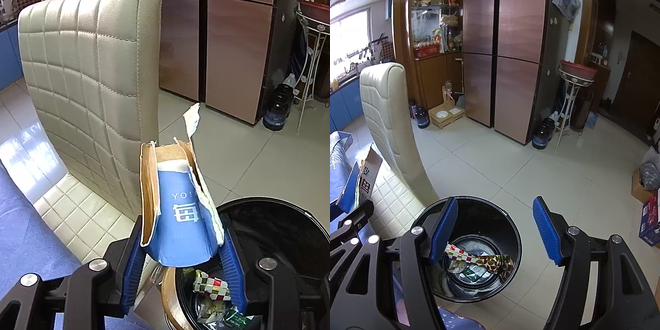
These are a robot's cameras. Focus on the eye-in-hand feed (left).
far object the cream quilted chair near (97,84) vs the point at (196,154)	The point at (196,154)
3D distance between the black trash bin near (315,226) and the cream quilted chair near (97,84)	36.2 centimetres
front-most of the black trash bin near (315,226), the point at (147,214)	The point at (147,214)
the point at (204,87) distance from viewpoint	153.6 centimetres
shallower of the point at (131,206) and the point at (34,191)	The point at (131,206)
